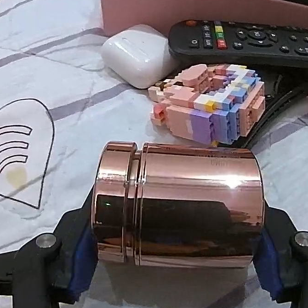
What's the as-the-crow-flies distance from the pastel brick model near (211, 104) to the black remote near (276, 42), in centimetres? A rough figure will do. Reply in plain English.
The pastel brick model near (211, 104) and the black remote near (276, 42) are 7 cm apart.
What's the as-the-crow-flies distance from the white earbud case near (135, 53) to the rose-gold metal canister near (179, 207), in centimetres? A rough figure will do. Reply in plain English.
The white earbud case near (135, 53) and the rose-gold metal canister near (179, 207) are 10 cm apart.
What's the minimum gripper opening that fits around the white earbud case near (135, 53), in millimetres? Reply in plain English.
To fit around the white earbud case near (135, 53), the fingers should spread 37 mm.
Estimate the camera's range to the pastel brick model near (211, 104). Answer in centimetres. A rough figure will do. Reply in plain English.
The pastel brick model near (211, 104) lies at roughly 12 cm from the camera.
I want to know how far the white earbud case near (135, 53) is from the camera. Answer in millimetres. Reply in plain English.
The z-distance from the camera to the white earbud case near (135, 53) is 162 mm.
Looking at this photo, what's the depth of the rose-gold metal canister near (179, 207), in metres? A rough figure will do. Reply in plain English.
The z-distance from the camera to the rose-gold metal canister near (179, 207) is 0.08 m.
